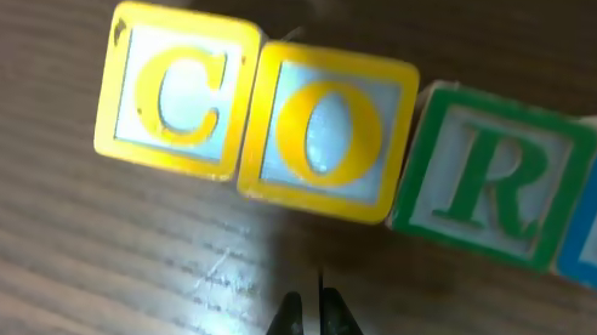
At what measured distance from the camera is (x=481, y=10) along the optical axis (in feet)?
0.314

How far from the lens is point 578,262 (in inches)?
2.68

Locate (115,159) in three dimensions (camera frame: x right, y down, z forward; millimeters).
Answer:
(-51, -2, 110)

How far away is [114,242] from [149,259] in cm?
1.1

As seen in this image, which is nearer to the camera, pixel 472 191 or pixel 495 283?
pixel 472 191

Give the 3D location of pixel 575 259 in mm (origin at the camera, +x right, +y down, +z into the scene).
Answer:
(49, 16, 68)

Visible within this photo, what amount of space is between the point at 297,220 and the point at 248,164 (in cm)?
3.4

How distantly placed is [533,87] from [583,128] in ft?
0.104

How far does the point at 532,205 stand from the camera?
69 millimetres

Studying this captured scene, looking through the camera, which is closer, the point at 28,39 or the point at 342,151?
the point at 342,151

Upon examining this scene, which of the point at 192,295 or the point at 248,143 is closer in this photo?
the point at 248,143

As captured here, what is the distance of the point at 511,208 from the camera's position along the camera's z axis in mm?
69

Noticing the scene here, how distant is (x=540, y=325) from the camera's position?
98 millimetres

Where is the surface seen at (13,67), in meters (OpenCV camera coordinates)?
(-0.080, -0.028, 0.112)

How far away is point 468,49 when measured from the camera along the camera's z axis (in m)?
0.097

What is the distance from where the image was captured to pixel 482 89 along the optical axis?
0.097 m

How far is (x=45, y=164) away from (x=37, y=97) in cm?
1.9

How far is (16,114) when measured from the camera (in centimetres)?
11.3

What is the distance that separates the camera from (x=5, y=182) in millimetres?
115

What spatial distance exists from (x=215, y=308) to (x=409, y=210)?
66 millimetres

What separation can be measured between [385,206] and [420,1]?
56 mm
